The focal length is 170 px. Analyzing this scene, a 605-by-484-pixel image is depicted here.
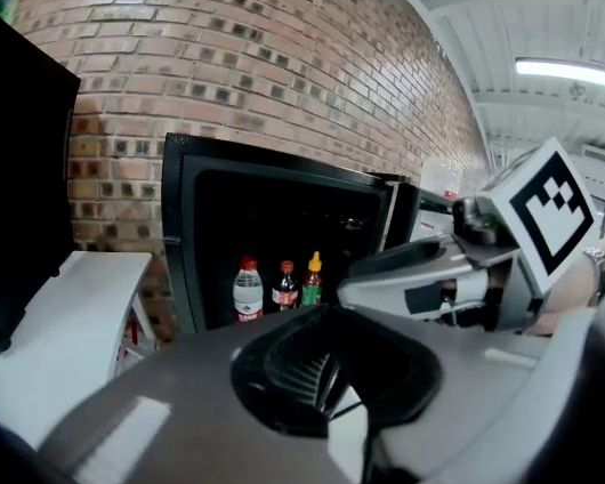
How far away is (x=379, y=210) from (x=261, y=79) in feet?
1.772

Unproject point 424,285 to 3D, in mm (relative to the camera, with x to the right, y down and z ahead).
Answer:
(75, 30, 93)

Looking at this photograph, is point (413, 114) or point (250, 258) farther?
point (413, 114)

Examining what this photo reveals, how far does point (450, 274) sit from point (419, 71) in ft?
4.521

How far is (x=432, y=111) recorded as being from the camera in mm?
815

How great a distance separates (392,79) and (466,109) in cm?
161.3

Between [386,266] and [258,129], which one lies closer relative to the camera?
[386,266]

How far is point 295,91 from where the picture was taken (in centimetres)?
46.3

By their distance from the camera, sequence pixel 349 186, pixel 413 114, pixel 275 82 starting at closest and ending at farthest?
1. pixel 349 186
2. pixel 275 82
3. pixel 413 114

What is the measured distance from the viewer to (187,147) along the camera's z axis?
145mm

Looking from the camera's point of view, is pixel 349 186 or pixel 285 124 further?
pixel 285 124

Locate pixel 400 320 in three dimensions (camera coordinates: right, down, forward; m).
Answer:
(0.045, 0.039, 0.072)

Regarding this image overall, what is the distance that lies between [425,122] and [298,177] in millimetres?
1251

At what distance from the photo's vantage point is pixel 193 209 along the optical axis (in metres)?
0.173

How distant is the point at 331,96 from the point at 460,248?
2.320 feet

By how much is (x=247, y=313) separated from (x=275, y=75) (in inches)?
27.04

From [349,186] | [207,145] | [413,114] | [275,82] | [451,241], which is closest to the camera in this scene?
[451,241]

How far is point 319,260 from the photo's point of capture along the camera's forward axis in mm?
424

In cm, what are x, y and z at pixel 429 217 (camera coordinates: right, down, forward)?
(32.2, -5.6, 36.6)

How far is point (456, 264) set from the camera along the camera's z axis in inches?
3.34

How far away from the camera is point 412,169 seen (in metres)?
0.927

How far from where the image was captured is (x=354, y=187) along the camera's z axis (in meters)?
0.263

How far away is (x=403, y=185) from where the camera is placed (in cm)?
27.3
